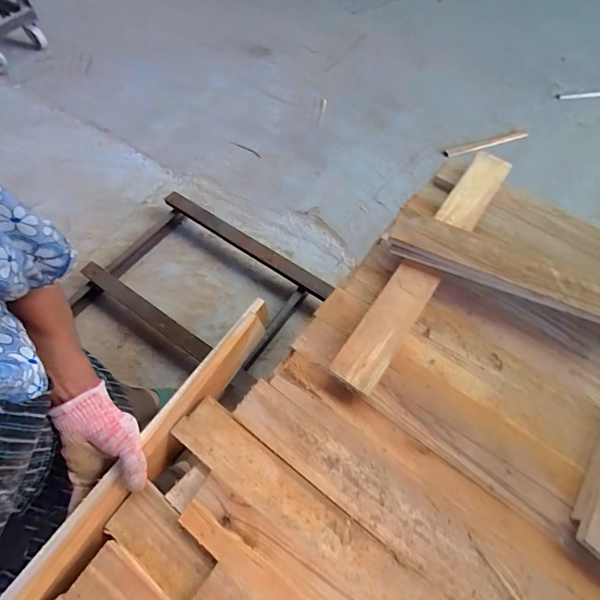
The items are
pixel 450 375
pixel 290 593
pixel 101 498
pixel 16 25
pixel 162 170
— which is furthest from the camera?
pixel 16 25

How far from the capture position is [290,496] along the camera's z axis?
1.389ft

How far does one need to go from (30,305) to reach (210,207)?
1.204 metres

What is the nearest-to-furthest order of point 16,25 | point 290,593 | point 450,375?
point 290,593 → point 450,375 → point 16,25

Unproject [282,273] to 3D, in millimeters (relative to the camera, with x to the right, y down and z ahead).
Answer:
(-65, -102, 1351)

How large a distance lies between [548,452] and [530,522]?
0.089m

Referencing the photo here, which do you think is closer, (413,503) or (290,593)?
(290,593)

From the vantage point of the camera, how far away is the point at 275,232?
1.515 m

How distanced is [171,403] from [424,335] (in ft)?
1.221

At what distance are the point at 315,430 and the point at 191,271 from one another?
3.725 feet

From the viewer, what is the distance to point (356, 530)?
0.408 metres

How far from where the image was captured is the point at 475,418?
1.539ft

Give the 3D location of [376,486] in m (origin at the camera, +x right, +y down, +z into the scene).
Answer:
(0.094, 0.229, 0.431)

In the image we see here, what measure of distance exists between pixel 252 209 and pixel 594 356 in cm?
129.7

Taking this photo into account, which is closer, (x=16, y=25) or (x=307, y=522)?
(x=307, y=522)

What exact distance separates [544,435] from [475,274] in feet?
0.751

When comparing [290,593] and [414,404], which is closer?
[290,593]

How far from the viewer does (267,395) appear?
1.568 ft

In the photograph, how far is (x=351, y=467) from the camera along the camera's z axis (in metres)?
0.440

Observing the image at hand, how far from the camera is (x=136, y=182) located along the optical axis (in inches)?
63.20

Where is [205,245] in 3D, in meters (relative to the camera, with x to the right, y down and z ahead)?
(-0.391, -0.225, 1.460)

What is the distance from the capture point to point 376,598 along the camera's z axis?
379 millimetres

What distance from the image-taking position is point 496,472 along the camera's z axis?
44.1 centimetres
